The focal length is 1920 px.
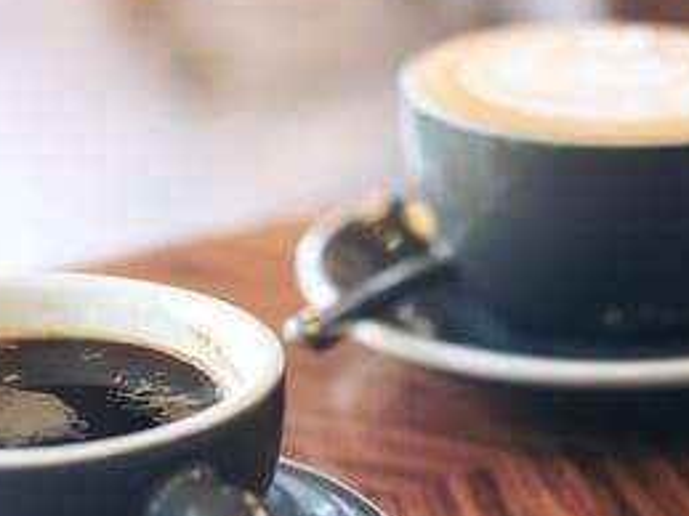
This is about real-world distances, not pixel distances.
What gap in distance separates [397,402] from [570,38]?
0.14 metres

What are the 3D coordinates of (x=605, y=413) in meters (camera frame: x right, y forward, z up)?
(0.08, 0.59, -0.05)

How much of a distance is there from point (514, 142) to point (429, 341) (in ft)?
0.21

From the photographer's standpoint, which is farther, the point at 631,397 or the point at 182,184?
the point at 182,184

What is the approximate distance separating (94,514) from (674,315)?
28 centimetres

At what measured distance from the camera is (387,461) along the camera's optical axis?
1.81ft

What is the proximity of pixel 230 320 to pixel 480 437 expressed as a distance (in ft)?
0.53

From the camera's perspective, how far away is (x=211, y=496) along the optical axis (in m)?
0.36

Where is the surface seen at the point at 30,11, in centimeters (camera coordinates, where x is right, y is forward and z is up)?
(-41, 251, 32)

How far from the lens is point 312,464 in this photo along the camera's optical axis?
546 millimetres

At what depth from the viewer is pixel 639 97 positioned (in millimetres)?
598

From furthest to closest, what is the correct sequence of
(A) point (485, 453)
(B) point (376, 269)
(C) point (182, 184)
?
(C) point (182, 184), (B) point (376, 269), (A) point (485, 453)

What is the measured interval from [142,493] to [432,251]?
0.91 feet

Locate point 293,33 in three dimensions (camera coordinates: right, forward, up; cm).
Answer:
(-7, 248, 29)

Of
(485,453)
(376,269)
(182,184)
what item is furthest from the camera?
(182,184)

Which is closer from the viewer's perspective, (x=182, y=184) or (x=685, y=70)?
(x=685, y=70)

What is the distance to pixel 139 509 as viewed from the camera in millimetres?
365

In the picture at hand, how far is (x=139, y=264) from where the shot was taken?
2.24 feet

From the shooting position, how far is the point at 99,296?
0.44 metres

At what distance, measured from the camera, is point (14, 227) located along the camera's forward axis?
6.06ft

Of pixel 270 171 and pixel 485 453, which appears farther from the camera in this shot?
pixel 270 171

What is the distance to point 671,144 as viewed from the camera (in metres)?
0.56

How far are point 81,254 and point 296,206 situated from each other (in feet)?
0.79
